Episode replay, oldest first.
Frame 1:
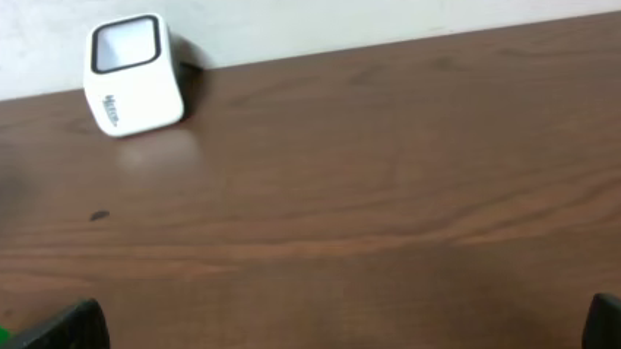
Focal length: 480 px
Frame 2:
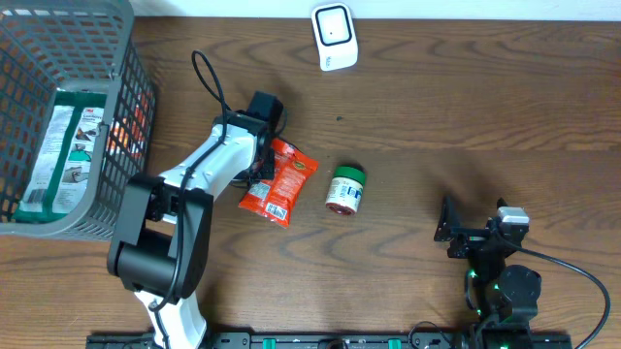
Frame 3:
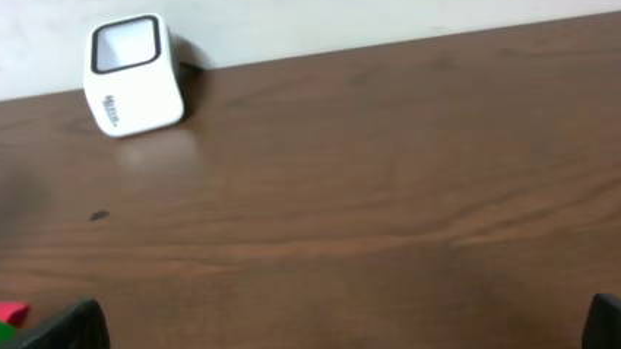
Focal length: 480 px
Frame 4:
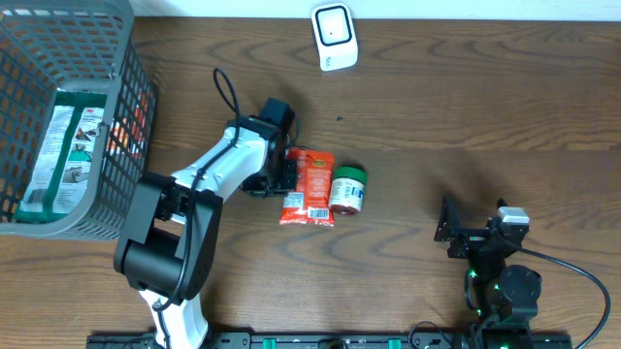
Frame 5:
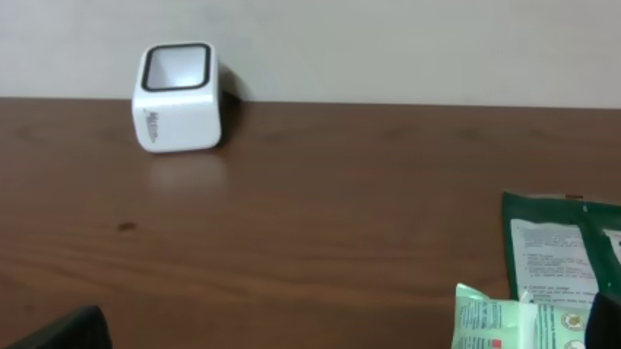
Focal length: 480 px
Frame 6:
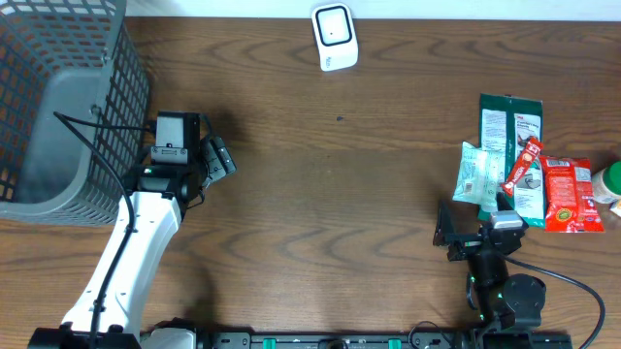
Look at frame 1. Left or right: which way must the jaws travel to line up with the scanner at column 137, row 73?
left

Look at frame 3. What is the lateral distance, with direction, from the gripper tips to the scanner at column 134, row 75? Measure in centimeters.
left by 20.1

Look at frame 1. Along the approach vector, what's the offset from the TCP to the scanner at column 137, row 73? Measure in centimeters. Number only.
38.4

